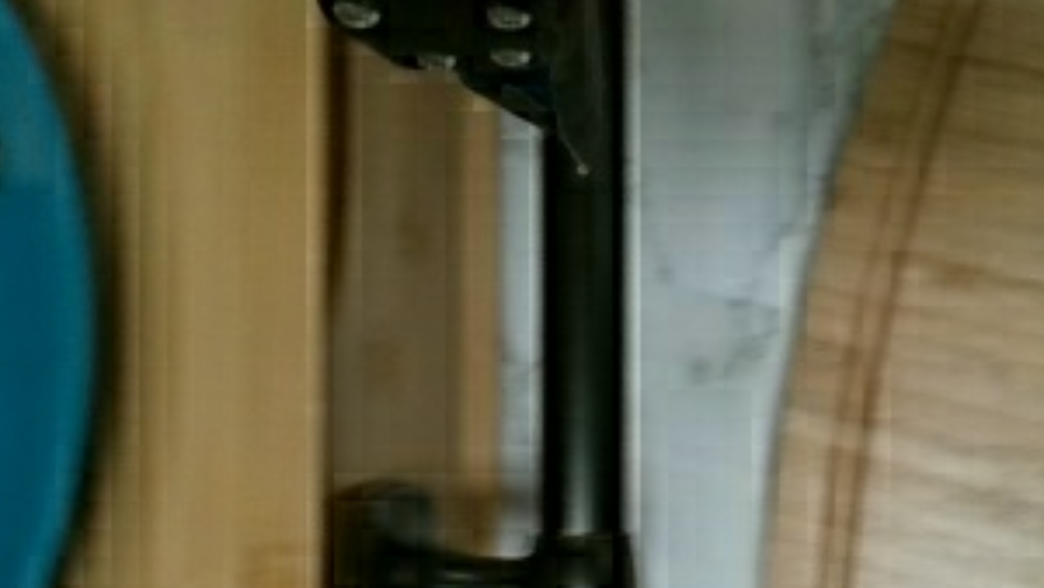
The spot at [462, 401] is one inch above the counter.
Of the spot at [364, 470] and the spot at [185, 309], the spot at [364, 470] is lower.
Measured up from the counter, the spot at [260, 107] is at five inches.
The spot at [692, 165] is zero inches above the counter.
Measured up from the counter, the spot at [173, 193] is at five inches.
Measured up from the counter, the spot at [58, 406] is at six inches.
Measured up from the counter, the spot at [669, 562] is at zero inches.
